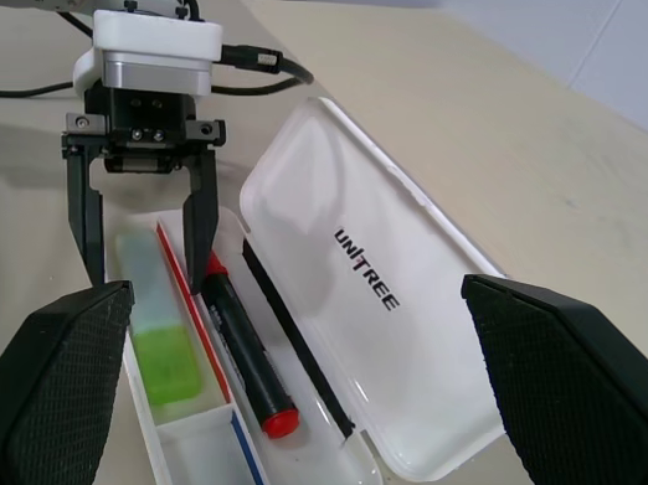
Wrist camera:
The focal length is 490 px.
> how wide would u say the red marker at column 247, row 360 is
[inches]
0.7 inches
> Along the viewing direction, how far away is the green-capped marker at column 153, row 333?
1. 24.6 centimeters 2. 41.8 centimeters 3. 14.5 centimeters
1
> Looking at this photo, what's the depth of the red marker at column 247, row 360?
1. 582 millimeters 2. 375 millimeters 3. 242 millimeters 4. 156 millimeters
3
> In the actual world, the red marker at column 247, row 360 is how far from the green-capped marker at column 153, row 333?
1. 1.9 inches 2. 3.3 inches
1
